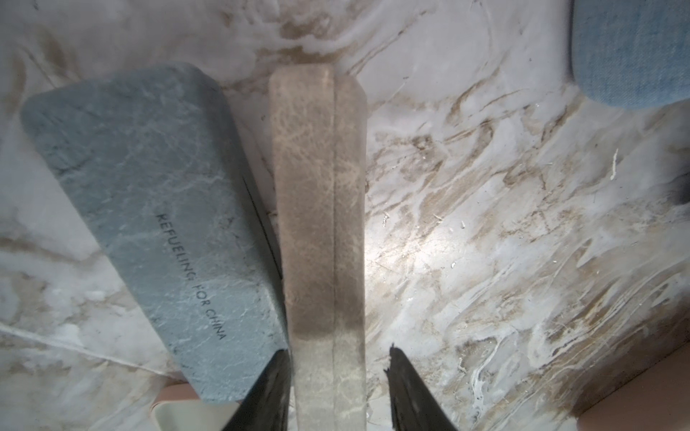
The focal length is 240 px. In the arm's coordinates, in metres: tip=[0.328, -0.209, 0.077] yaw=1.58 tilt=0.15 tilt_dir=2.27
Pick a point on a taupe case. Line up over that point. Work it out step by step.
Taupe case: at (318, 223)
Where the gripper would land: (340, 360)
Gap right in the picture ≈ -0.008 m
Gap up in the picture ≈ 0.054 m
Picture right, in the arm's axes = (cos(yaw), sin(yaw)) = (cos(1.58), sin(1.58)) = (-0.009, 1.000)
Picture up, in the arm's axes = (-sin(yaw), cos(yaw)) = (-1.000, -0.009)
Move = gap right * picture right + gap up * picture up = -0.008 * (-0.009, 1.000) + 0.054 * (-1.000, -0.009) = (-0.054, -0.008) m
New position = tip + move = (0.328, -0.209) + (-0.054, -0.008) = (0.274, -0.217) m
Length of the move = sqrt((-0.054)^2 + (-0.008)^2) = 0.055 m
Lined up before moving (within 0.02 m)? 0.055 >= 0.02, so no
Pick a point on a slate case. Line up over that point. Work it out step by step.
Slate case: at (149, 208)
Where the gripper would land: (340, 360)
Gap right in the picture ≈ -0.075 m
Gap up in the picture ≈ 0.051 m
Picture right, in the arm's axes = (cos(yaw), sin(yaw)) = (cos(1.58), sin(1.58)) = (-0.009, 1.000)
Picture up, in the arm's axes = (-sin(yaw), cos(yaw)) = (-1.000, -0.009)
Move = gap right * picture right + gap up * picture up = -0.075 * (-0.009, 1.000) + 0.051 * (-1.000, -0.009) = (-0.050, -0.075) m
New position = tip + move = (0.328, -0.209) + (-0.050, -0.075) = (0.278, -0.284) m
Length of the move = sqrt((-0.050)^2 + (-0.075)^2) = 0.090 m
Lined up before moving (within 0.02 m)? 0.090 >= 0.02, so no
